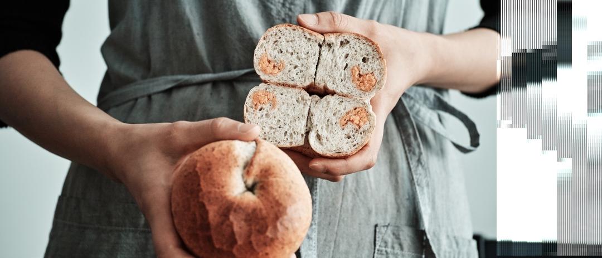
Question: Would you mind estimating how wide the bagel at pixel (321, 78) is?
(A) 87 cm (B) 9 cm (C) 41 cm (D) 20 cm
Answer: B

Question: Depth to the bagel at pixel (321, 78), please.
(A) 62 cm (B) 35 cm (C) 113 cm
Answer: A

